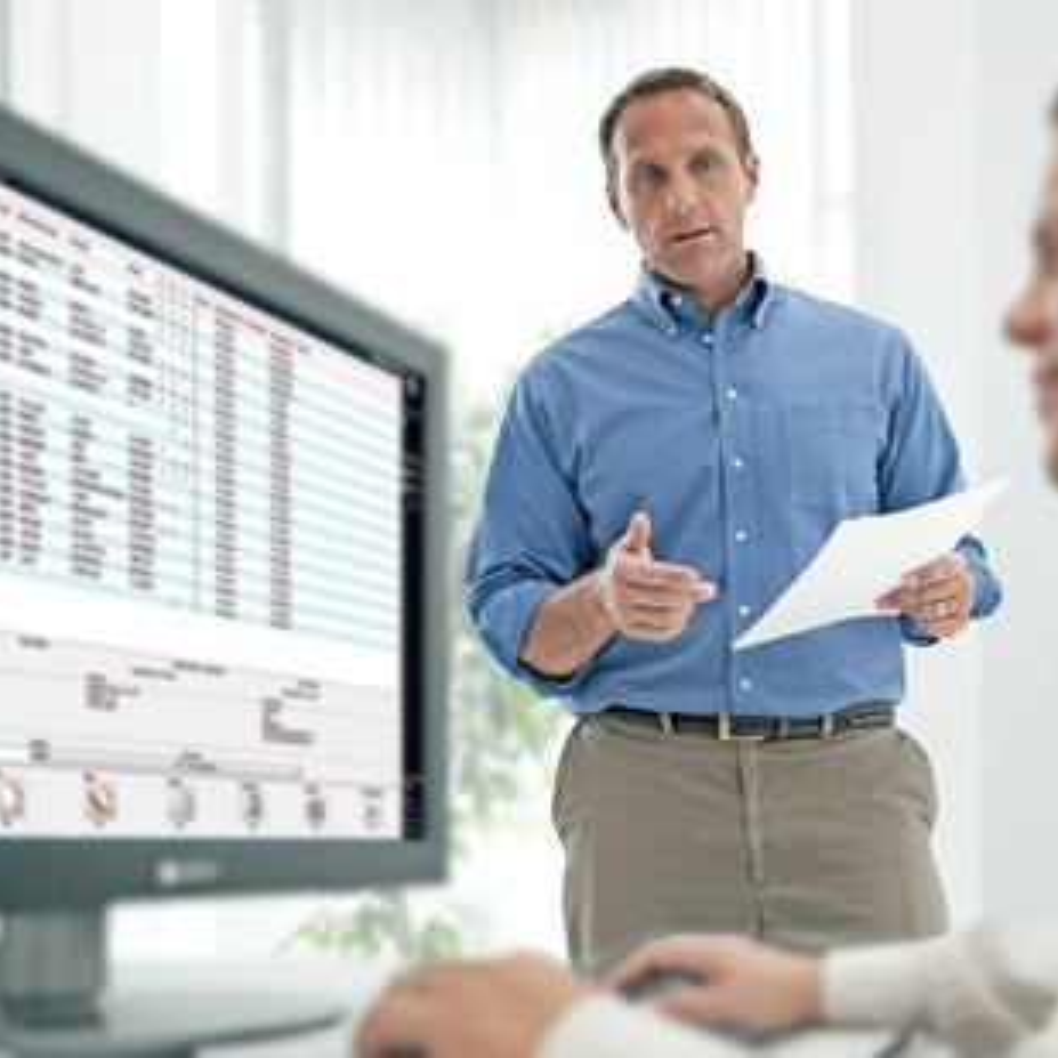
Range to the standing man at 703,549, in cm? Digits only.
360
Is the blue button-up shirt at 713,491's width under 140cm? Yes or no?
yes
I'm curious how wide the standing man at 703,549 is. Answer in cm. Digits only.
58
